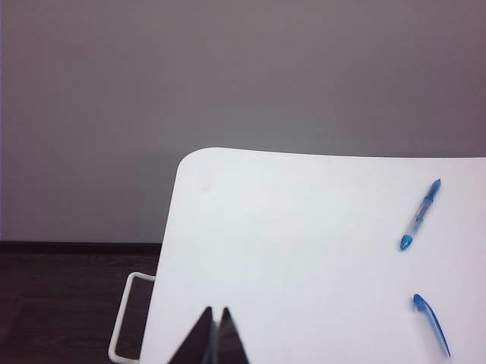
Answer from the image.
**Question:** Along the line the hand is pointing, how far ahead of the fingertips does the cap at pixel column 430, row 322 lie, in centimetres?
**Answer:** Depth-wise, along the approach, the cap at pixel column 430, row 322 lies in front of the fingers by 13.4 centimetres.

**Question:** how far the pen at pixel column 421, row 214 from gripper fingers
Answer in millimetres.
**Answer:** The pen at pixel column 421, row 214 lies roughly 356 millimetres from the fingertips.

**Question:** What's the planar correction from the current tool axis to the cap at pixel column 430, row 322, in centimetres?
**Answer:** The in-plane displacement from the gripper axis to the cap at pixel column 430, row 322 amounts to 16.0 centimetres right and 16.5 centimetres down.

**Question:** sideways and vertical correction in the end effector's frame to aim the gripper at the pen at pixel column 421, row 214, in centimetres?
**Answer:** To center the pen at pixel column 421, row 214 on the tool axis, the gripper moves 20.0 centimetres right and 14.0 centimetres down.

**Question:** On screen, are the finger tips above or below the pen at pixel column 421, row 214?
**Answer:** The finger tips appear below the pen at pixel column 421, row 214 in the photo.

